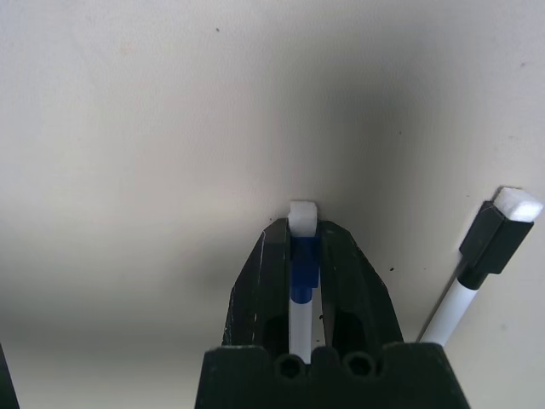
nearer to lens (point (19, 278) / the white pen @ (300, 214)): the white pen @ (300, 214)
direct distance the black cap @ (487, 254)–the white pen @ (300, 214): 65 millimeters
3D dist point (518, 267) to point (158, 351): 156 millimeters
distance camera to the black cap @ (487, 254): 113 millimeters
